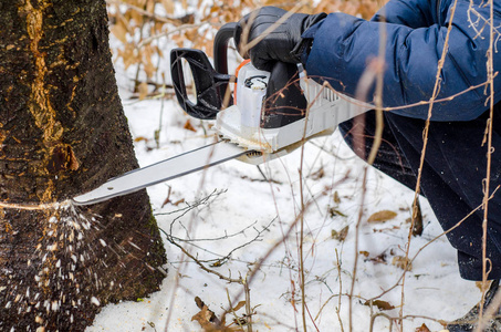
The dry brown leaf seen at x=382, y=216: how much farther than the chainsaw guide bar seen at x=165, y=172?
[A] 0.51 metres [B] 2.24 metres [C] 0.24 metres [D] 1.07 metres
[A] 0.51 metres
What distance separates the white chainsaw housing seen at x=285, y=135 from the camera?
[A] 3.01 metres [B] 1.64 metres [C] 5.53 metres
[B] 1.64 metres
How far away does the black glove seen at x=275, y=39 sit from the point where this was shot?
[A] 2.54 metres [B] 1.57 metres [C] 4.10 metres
[B] 1.57 metres
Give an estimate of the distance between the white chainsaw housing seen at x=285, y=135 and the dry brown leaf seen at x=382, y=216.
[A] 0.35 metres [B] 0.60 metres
[B] 0.60 metres
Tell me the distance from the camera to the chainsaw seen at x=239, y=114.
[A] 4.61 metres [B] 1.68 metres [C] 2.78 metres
[B] 1.68 metres
